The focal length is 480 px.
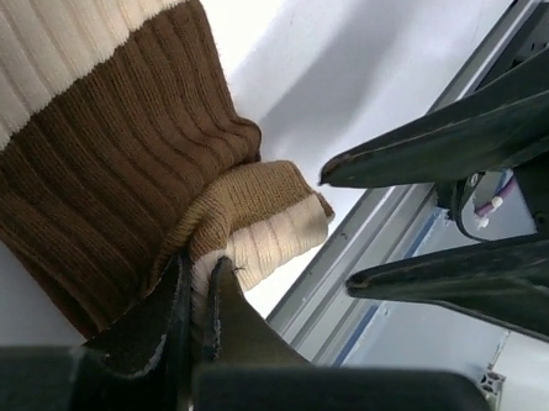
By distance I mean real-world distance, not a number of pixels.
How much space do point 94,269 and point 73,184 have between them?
0.074 feet

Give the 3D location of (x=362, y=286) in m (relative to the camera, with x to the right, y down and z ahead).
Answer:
(0.022, 0.021, 0.127)

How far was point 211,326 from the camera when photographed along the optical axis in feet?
0.30

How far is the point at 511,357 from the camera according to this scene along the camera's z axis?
30.14 inches

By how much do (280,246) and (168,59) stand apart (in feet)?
0.21

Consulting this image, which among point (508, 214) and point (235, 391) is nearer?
point (235, 391)

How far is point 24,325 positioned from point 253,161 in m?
0.09

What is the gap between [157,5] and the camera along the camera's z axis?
120 mm

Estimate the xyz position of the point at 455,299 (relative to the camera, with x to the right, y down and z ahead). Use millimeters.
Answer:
(51, 26, 141)

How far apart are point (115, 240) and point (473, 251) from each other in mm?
90

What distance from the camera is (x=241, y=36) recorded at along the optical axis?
0.512ft

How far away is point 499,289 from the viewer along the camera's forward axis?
0.14 m

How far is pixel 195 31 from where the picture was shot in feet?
0.43

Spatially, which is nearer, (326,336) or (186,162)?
(186,162)

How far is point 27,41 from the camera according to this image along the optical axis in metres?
0.09

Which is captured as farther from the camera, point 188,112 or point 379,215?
point 379,215

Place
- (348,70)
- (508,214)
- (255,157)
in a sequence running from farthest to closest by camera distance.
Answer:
(508,214) > (348,70) > (255,157)

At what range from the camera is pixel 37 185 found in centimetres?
10.8

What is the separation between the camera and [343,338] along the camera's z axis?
277 millimetres

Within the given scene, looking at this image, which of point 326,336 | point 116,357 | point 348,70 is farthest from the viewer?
point 326,336

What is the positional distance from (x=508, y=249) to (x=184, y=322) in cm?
7.9

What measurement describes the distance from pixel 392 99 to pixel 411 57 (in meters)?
0.03

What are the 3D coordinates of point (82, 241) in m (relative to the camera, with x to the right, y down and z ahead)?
(-0.048, 0.009, 0.117)
